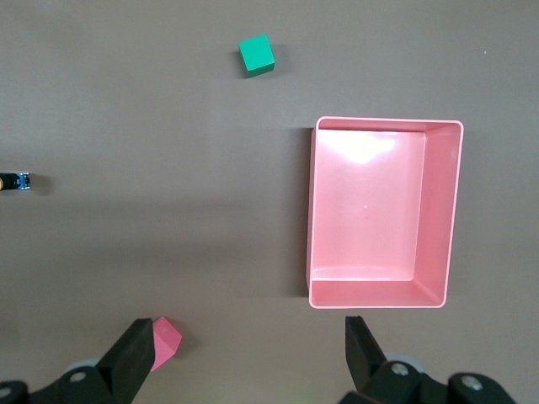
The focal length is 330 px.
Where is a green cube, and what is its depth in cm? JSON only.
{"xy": [256, 55], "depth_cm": 54.3}
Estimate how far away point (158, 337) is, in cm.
60.0
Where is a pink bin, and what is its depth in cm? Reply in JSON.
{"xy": [379, 295], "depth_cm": 59.7}
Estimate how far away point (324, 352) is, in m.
0.678
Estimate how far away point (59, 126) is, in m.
0.594
